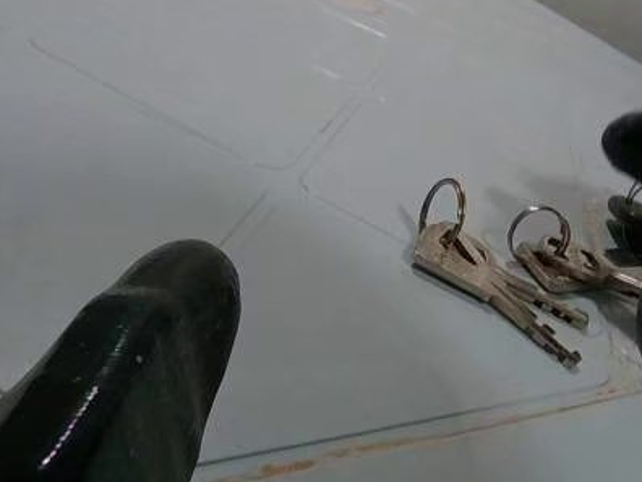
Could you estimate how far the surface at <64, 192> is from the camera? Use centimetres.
Approximately 17.2 cm.
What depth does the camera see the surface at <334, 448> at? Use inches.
Approximately 5.0 in.
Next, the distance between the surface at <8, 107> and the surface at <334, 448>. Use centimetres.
Approximately 14.0 cm.
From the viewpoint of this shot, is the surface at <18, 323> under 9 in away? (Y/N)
Y.
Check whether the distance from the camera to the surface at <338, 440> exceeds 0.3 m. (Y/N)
N.
